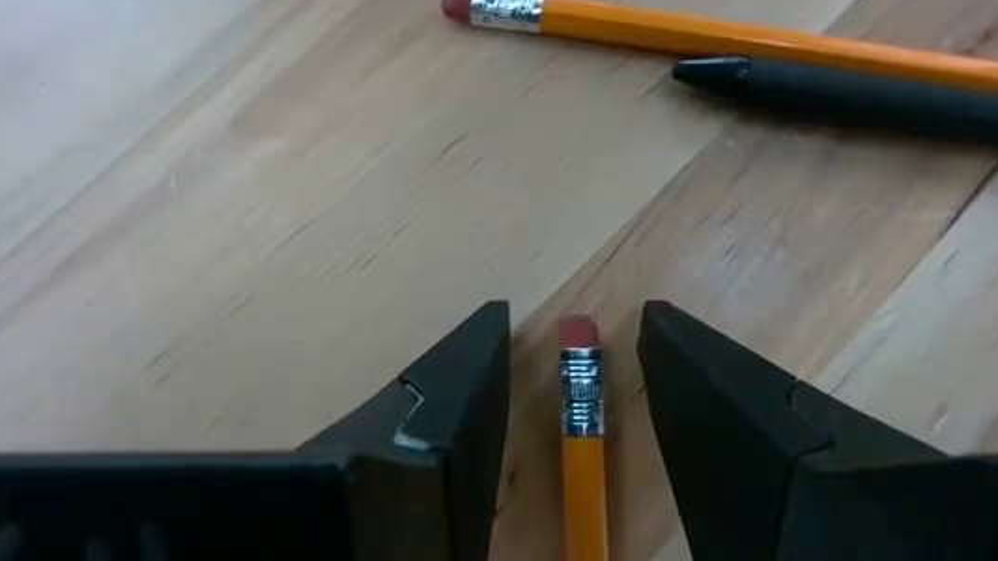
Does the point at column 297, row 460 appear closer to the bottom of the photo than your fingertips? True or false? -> true
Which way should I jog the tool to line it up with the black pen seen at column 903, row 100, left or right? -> right
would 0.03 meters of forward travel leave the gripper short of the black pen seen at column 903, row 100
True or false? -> false
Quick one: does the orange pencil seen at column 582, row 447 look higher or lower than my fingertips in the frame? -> lower
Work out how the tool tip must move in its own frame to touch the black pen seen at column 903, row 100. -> right 2.3 inches, up 1.6 inches, forward 0.6 inches
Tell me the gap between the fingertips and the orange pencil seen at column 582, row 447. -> 0.8 inches
